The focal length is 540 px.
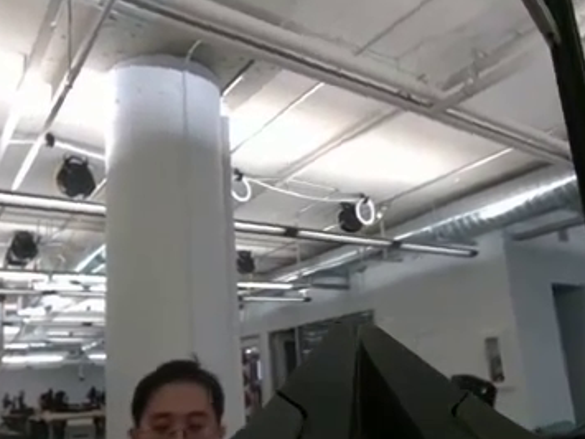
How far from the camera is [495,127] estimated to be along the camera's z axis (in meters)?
3.72

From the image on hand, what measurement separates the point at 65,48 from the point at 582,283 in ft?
16.82

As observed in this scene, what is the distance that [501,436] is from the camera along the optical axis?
61mm

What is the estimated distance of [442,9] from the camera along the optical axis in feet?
9.49

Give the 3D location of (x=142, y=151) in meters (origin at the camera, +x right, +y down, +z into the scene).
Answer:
(-0.793, -0.358, 2.900)

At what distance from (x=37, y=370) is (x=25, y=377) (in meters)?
0.11

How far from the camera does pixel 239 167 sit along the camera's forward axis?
14.142 feet

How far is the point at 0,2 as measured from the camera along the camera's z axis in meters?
2.63

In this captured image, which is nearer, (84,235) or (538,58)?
(538,58)

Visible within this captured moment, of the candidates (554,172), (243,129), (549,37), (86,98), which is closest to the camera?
(549,37)

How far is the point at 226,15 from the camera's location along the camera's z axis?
2.63m

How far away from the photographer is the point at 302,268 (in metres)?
5.65

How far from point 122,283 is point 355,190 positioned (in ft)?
8.70

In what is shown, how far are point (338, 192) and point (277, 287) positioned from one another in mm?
1344

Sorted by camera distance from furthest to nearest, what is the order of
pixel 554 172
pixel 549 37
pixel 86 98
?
pixel 554 172, pixel 86 98, pixel 549 37

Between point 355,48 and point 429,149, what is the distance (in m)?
1.47

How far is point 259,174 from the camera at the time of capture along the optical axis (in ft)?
14.63

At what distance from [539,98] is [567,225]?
6.901 ft

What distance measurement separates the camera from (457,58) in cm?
325.4

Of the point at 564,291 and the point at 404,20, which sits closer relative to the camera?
the point at 404,20

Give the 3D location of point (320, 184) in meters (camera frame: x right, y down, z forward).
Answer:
(0.248, -0.302, 4.703)

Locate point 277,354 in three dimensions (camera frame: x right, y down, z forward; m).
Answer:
(-0.151, 1.395, 5.481)

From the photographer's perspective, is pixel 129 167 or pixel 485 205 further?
pixel 485 205
